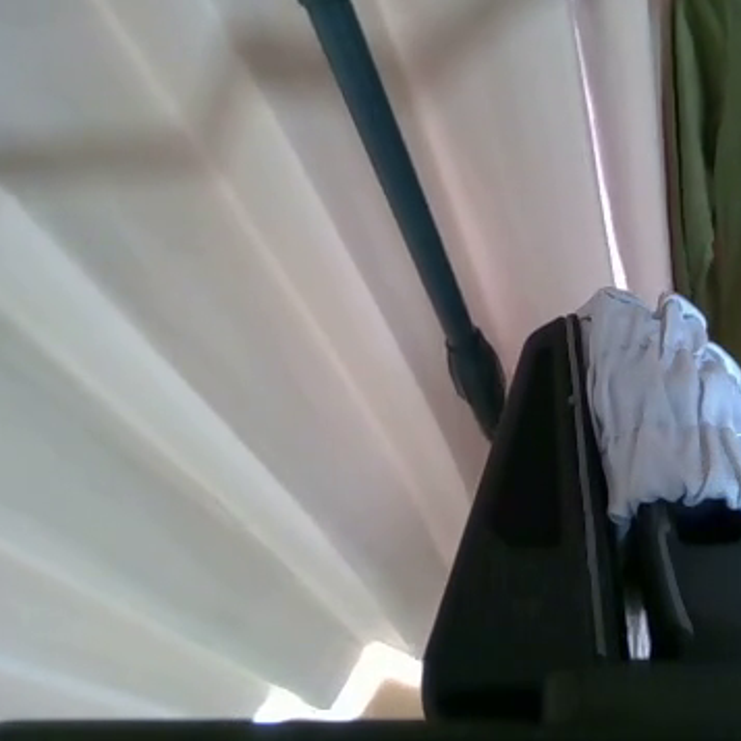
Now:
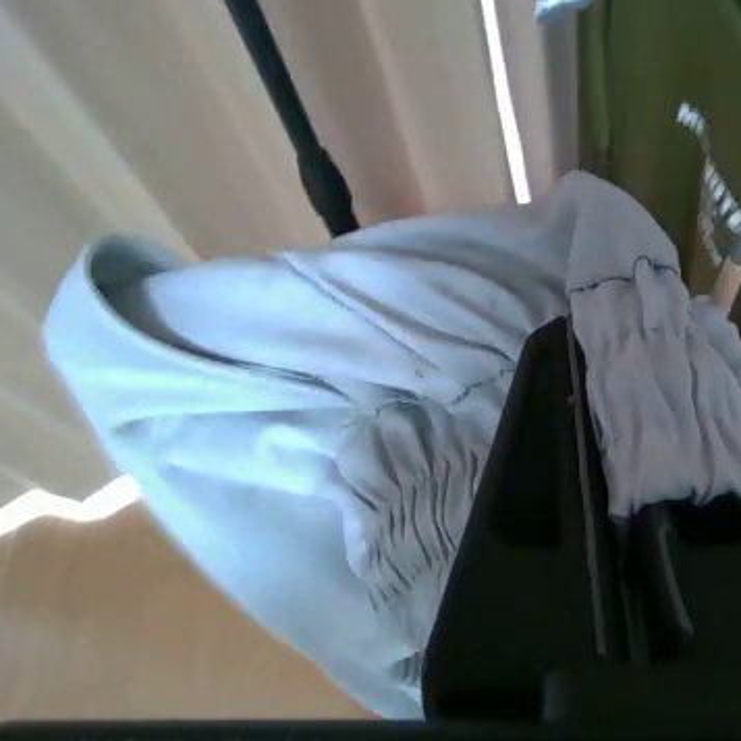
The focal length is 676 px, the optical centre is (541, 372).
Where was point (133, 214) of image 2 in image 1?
[198, 437]
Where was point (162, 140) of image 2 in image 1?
[232, 348]
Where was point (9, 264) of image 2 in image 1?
[54, 523]
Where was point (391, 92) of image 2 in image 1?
[482, 250]
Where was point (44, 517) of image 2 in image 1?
out of view
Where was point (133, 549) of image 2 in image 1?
out of view
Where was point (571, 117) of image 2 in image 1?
[678, 240]
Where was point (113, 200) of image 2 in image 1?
[174, 425]
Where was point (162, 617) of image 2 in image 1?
out of view
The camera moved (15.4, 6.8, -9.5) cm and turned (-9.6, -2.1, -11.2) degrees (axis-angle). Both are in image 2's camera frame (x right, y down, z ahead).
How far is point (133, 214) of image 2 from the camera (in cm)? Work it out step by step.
In image 1: (198, 437)
Lens distortion: small
Corrected for the turn = (198, 437) rotated by (9.6, 2.1, 11.2) degrees = (232, 259)
Shift in x = 232 - 133 = 99 px
Pixels from centre = 232 - 541 = -309 px
Depth = (focal length × move right - pixels from centre × move ahead) / shift = (676 × 15.4 - (-309) × (-9.5)) / 99 = (10410.4 - 2935.5) / 99 = 7474.9 / 99 = 75.5 cm
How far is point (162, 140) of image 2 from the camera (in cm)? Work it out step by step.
In image 1: (232, 348)
Lens distortion: small
Corrected for the turn = (232, 348) rotated by (9.6, 2.1, 11.2) degrees = (275, 176)
Shift in x = 275 - 162 = 113 px
Pixels from centre = 275 - 541 = -266 px
Depth = (focal length × move right - pixels from centre × move ahead) / shift = (676 × 15.4 - (-266) × (-9.5)) / 113 = (10410.4 - 2527) / 113 = 7883.4 / 113 = 69.8 cm
